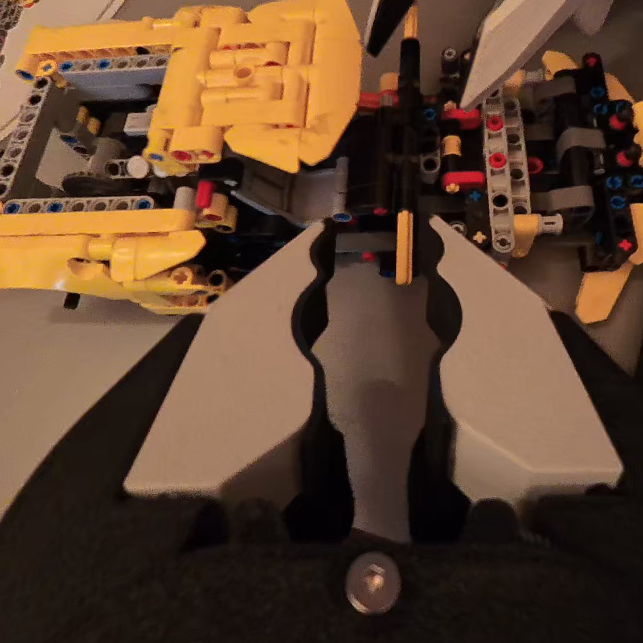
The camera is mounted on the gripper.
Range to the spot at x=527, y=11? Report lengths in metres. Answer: About 0.124 metres from the camera.
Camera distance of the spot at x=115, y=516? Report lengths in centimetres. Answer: About 6.8 centimetres from the camera.
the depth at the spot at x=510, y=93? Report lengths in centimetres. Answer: The spot at x=510, y=93 sits about 15.8 centimetres away.
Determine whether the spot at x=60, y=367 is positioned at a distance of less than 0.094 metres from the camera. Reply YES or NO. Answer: NO
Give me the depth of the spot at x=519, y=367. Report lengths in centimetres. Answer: I'd estimate 7.9 centimetres.
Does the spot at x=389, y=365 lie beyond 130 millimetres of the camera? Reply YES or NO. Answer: YES
